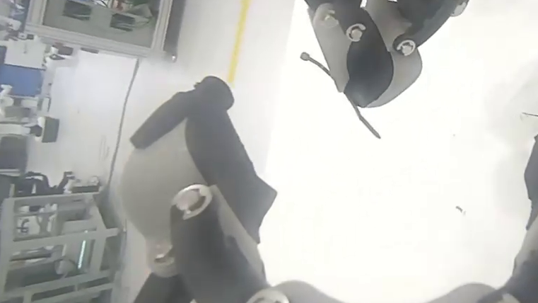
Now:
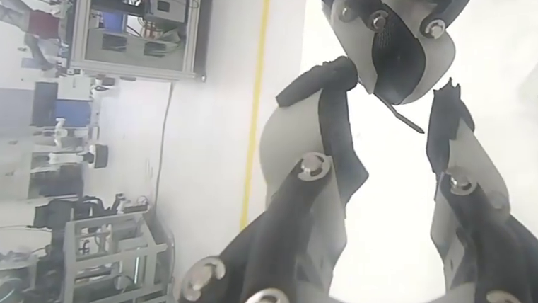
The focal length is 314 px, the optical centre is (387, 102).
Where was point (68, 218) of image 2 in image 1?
[7, 194]
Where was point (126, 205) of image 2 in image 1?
[75, 185]
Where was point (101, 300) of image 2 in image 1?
[38, 284]
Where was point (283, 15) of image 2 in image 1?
[265, 1]
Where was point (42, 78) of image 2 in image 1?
out of view
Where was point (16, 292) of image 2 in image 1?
out of view
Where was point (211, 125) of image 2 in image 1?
hidden
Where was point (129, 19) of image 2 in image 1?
out of view
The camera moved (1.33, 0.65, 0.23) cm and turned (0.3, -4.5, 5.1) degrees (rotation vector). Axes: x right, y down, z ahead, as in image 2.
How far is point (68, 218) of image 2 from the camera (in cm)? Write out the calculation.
Match in image 1: (7, 194)
Lens distortion: small
With the camera's turn undone = (7, 194) rotated by (-0.3, 4.5, -5.1) degrees = (71, 218)
Shift in x = 71 - 68 = 3 px, too small to triangulate
Estimated depth ≈ 358.1 cm
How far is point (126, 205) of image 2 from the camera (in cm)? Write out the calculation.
Match in image 1: (75, 185)
Lens distortion: small
With the camera's turn undone = (75, 185) rotated by (-0.3, 4.5, -5.1) degrees = (128, 206)
Shift in x = 128 - 126 = 2 px, too small to triangulate
Estimated depth ≈ 395.9 cm
